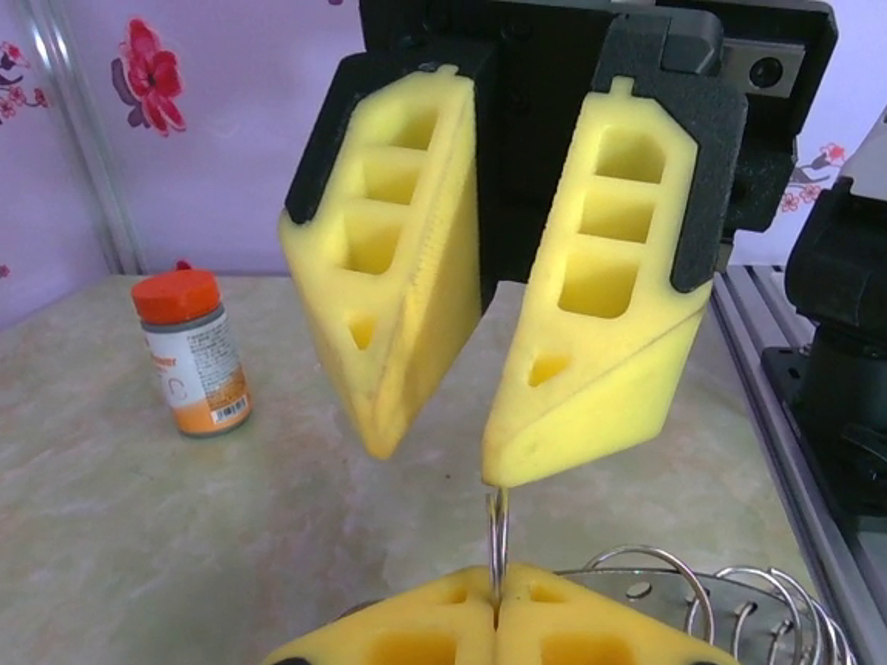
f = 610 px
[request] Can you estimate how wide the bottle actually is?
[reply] 5.2 cm or so.
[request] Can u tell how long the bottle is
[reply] My estimate is 11.4 cm.
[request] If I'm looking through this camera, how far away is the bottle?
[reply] About 38.4 cm.
